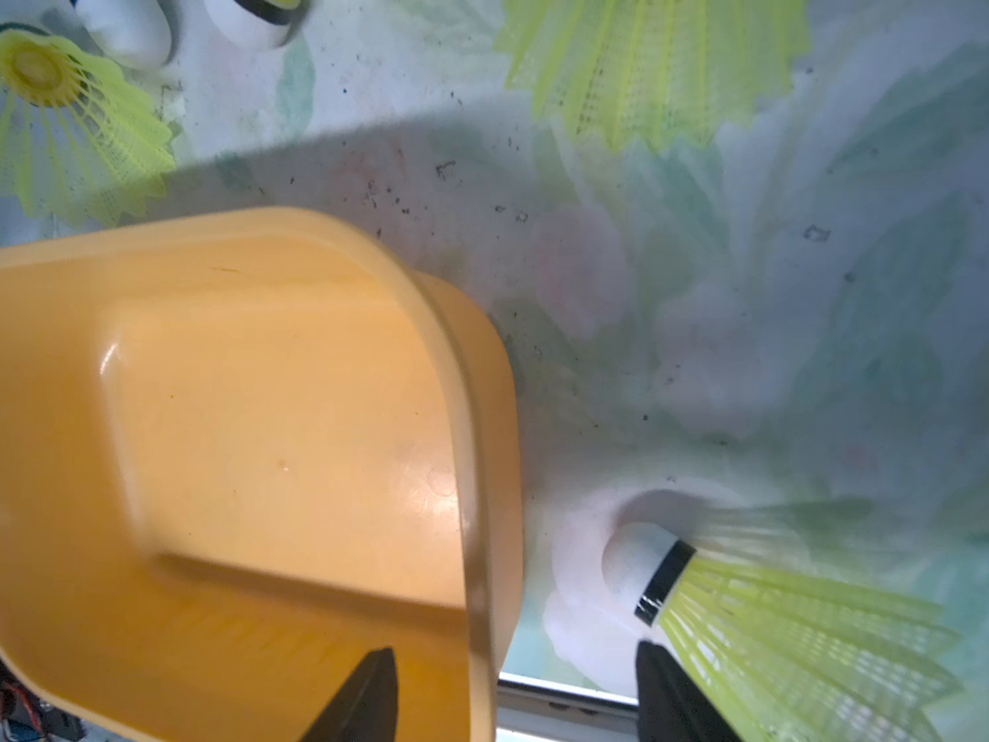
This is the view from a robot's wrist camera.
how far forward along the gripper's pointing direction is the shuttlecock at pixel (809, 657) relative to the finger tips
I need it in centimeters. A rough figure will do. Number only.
3
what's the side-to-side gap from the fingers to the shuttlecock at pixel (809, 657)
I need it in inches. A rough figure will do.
4 right
